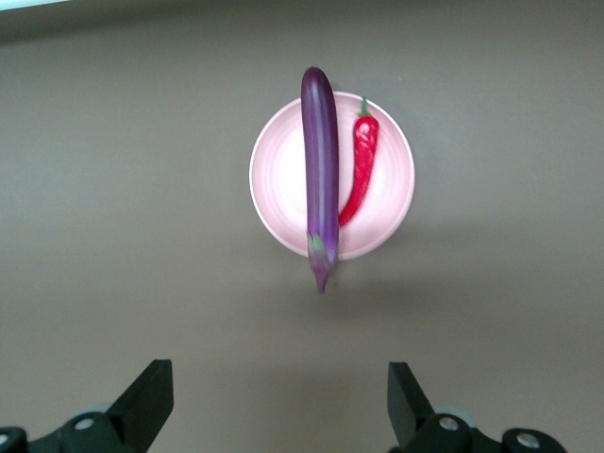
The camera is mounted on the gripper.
In this photo, does the point at (25, 224) lie less than 100 cm from the point the shot was taken from? Yes or no? Yes.
From where the camera is, is the point at (309, 174) the more distant one compared to the point at (438, 427)? Yes or no? Yes.
I need to know which of the point at (537, 340) and the point at (161, 411) is farther from the camera. point at (537, 340)
Depth of the point at (445, 125) from the viewer? Report lengths in cm. Just the number. 43.0
Measure how far the point at (438, 427) and the point at (554, 151) are from each other. Report lengths in cm. Just the number. 42.4
I want to know how far the point at (309, 174) is from the point at (537, 340). Report lengths in cm. Just the number. 34.2
Find the depth of the point at (554, 151). Report lengths in cm. Just the number. 41.3
